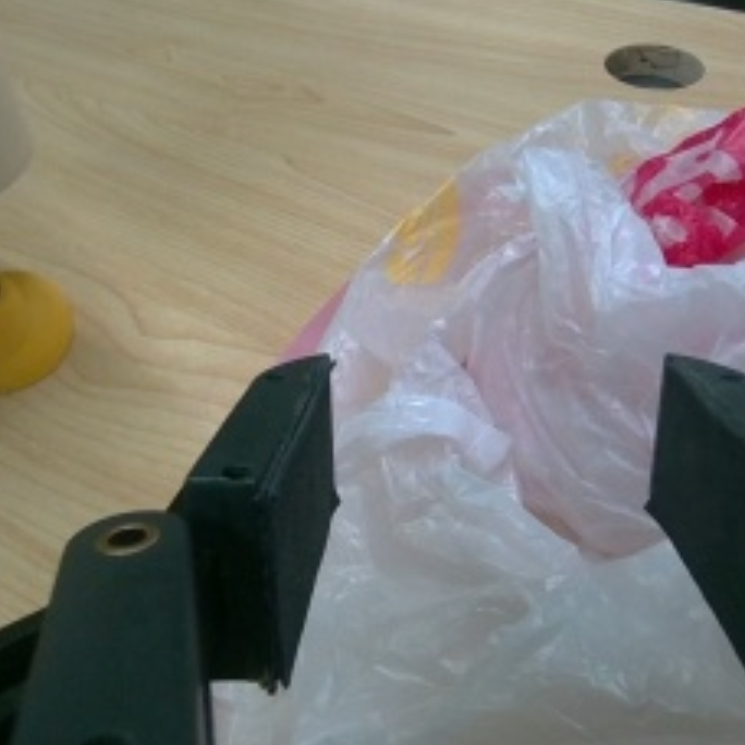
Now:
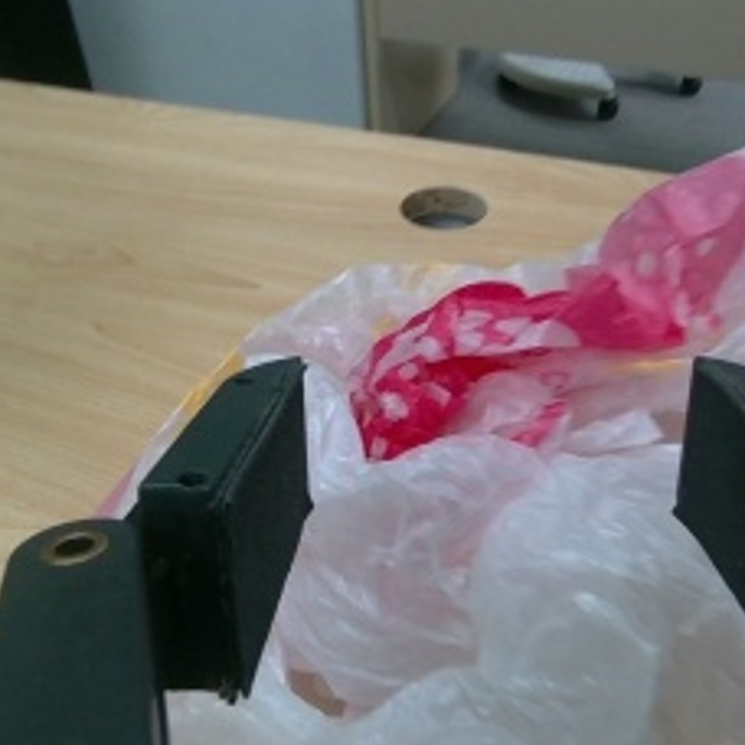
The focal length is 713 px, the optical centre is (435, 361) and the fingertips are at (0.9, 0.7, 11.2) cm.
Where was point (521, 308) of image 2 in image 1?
out of view
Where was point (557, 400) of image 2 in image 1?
out of view
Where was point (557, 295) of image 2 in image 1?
out of view
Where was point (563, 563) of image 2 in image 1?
out of view
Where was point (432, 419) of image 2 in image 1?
[711, 249]
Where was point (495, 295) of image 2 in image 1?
out of view
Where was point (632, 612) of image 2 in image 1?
out of view
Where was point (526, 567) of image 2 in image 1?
out of view
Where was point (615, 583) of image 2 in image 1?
out of view
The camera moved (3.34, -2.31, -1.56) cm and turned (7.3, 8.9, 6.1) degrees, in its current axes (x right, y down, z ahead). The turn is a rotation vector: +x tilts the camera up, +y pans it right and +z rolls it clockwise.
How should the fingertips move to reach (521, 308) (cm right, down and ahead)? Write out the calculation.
In image 1: out of view, so can't triangulate
Depth ≈ 17.9 cm
Right of the camera = (x − centre x) × depth ÷ focal length = (521 − 435) × 17.9 ÷ 713 = 2.2 cm
Down from the camera = (y − centre y) × depth ÷ focal length = (308 − 361) × 17.9 ÷ 713 = -1.3 cm
Offset = (right, down, depth) − fingertips = (2.2, -1.3, 17.9) − (0.9, 0.7, 11.2) = (1.3, -2.0, 6.7) cm
Between the fingers? no
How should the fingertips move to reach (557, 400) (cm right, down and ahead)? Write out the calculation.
In image 1: out of view, so can't triangulate
Depth ≈ 18.1 cm
Right of the camera = (x − centre x) × depth ÷ focal length = (557 − 435) × 18.1 ÷ 713 = 3.1 cm
Down from the camera = (y − centre y) × depth ÷ focal length = (400 − 361) × 18.1 ÷ 713 = 1.0 cm
Offset = (right, down, depth) − fingertips = (3.1, 1.0, 18.1) − (0.9, 0.7, 11.2) = (2.2, 0.3, 6.9) cm
Between the fingers? no
